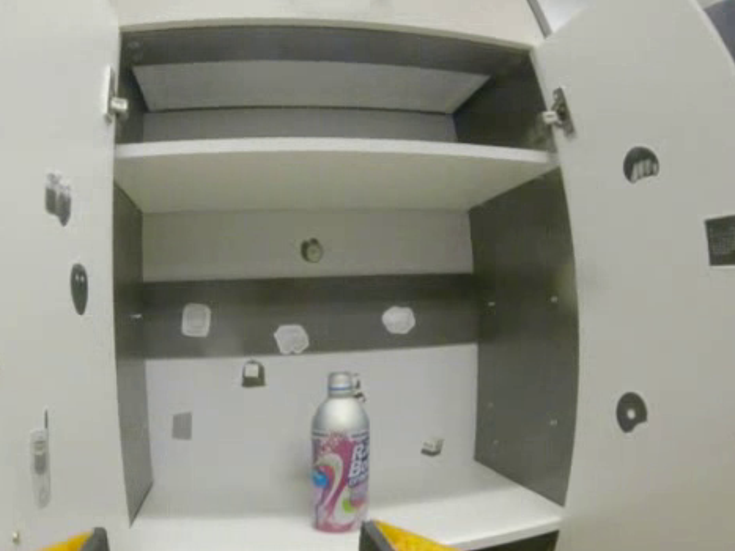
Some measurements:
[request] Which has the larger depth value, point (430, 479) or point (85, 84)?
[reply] Given point (430, 479) and point (85, 84), the farther one from the lens is point (430, 479).
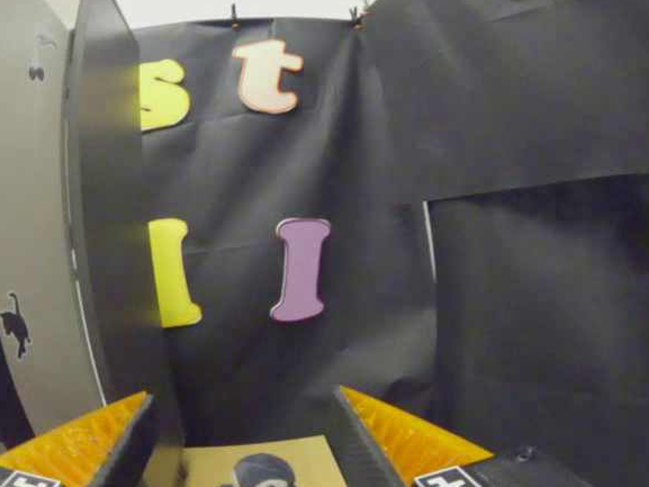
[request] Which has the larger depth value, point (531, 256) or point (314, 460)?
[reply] Given point (531, 256) and point (314, 460), the farther one from the lens is point (314, 460).
